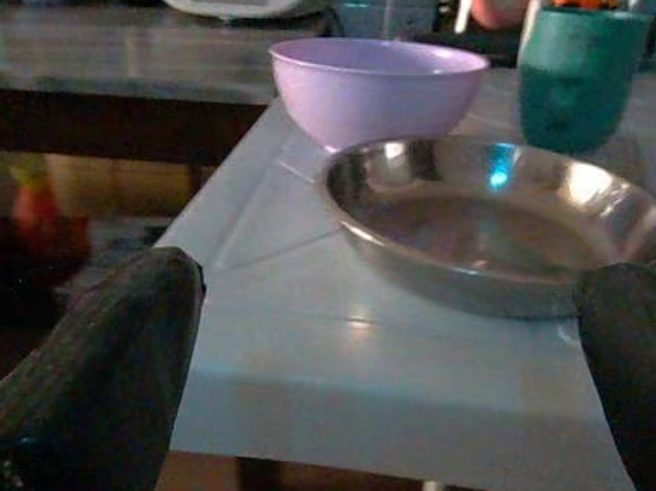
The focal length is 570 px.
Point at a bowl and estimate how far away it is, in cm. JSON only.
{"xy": [351, 92], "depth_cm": 32.8}
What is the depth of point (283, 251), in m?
0.25
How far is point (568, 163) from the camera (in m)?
0.29
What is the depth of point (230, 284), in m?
0.22
